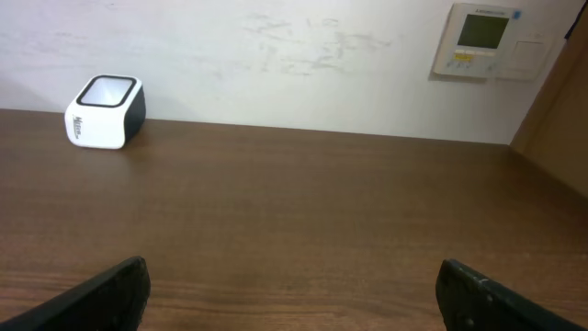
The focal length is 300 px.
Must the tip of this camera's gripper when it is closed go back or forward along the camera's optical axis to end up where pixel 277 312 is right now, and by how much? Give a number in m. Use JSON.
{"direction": "forward", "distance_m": 0.169}

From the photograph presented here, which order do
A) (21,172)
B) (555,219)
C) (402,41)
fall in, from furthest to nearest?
(402,41) → (555,219) → (21,172)

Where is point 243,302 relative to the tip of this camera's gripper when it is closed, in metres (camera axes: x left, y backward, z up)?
(0.043, -0.174, -0.090)

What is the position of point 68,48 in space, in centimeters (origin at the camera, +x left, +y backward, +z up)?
(41.1, -54.4, 21.4)

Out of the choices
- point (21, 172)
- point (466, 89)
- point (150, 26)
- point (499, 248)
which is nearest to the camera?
point (499, 248)

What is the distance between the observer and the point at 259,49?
0.565 m

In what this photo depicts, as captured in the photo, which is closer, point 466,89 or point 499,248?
point 499,248

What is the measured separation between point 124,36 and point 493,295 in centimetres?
64.3

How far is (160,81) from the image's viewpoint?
582 millimetres

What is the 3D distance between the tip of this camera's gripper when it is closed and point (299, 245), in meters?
0.251

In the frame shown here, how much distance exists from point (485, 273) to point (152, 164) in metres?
0.467

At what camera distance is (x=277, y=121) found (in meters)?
0.639

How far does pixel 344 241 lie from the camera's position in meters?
0.352

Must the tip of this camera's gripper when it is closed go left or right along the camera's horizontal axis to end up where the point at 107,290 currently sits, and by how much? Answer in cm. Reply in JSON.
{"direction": "left", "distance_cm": 4.6}

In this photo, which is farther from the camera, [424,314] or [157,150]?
[157,150]

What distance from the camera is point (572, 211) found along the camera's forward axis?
46.5cm

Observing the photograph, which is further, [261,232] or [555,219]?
[555,219]

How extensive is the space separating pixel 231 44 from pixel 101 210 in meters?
0.364

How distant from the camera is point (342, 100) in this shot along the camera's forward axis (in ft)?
2.048

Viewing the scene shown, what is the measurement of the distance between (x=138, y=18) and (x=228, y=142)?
270mm

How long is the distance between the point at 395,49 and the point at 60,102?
674mm

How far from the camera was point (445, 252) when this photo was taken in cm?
35.2

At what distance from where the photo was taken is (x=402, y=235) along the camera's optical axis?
370 mm

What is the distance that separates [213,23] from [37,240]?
42.5cm

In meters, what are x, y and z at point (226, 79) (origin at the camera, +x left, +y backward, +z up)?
(0.128, -0.589, 0.168)

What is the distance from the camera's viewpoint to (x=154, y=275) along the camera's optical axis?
28.4 cm

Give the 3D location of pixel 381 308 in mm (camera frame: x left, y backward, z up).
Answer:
(-85, -278, -135)
